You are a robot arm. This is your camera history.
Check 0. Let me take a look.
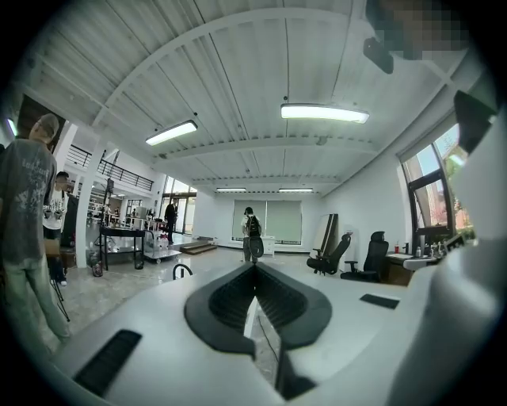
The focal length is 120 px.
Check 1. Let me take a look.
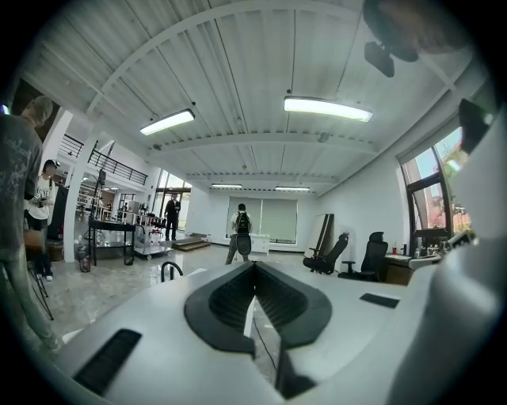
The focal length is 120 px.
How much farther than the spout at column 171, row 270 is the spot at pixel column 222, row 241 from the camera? 4.81 m
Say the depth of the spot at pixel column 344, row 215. 3.34 m
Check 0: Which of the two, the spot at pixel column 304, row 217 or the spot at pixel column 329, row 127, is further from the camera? the spot at pixel column 304, row 217
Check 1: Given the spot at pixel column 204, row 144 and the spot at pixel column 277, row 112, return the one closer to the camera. the spot at pixel column 277, row 112
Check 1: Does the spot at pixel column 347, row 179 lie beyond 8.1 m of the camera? nope
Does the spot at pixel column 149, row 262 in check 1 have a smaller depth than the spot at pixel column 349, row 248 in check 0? yep
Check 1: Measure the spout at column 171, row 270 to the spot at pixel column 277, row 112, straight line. 2.42 m
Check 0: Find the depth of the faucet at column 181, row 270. 0.99 m
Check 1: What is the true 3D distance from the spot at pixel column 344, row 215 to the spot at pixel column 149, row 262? 5.72 m
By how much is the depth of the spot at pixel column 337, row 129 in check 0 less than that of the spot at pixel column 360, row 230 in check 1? 0.80 m
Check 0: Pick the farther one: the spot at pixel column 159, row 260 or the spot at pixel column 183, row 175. the spot at pixel column 183, row 175
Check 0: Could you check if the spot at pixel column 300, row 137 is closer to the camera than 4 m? yep
